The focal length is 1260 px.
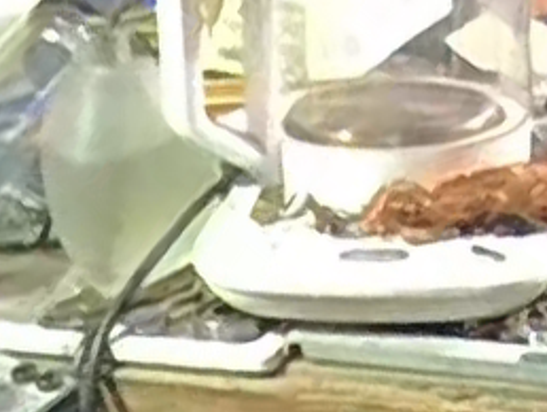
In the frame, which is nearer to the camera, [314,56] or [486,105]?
[486,105]

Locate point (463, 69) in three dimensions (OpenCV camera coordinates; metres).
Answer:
(0.109, -0.078, 0.717)

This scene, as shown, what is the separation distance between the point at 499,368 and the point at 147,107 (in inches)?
8.35

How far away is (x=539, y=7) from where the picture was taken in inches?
72.86

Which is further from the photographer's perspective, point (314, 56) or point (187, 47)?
point (314, 56)

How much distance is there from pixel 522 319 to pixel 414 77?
8.67 inches

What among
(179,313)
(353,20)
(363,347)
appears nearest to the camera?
(363,347)

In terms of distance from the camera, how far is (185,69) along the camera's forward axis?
1.951 feet

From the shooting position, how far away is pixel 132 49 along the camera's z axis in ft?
2.063

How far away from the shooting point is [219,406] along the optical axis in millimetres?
552

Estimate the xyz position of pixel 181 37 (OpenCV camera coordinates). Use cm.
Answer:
(-4.3, -7.9, 58.8)

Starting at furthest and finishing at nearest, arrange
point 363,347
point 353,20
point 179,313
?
1. point 353,20
2. point 179,313
3. point 363,347

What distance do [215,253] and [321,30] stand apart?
0.200m

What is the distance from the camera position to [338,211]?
60.2 centimetres

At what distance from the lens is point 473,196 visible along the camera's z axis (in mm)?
575

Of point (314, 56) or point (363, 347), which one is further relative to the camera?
point (314, 56)

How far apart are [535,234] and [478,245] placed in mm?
27

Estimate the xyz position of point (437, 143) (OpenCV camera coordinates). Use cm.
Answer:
(8.0, -3.0, 61.1)

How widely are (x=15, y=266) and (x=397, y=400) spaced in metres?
0.256

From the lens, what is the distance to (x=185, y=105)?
0.602 meters

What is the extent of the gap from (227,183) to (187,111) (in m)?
0.047

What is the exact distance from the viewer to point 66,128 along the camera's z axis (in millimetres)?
608

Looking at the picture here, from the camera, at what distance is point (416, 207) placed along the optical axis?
57.7 cm
